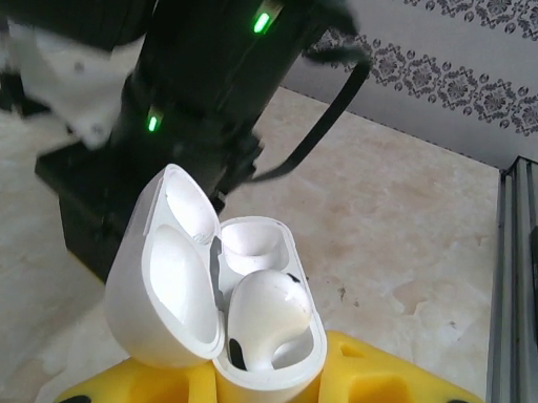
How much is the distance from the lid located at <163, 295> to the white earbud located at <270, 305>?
~1.8 centimetres
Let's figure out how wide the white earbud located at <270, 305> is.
Somewhere near 1.4 centimetres.
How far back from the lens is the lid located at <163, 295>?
Looks like 6.7 centimetres.
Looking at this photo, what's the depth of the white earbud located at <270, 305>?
About 7.2 centimetres from the camera.
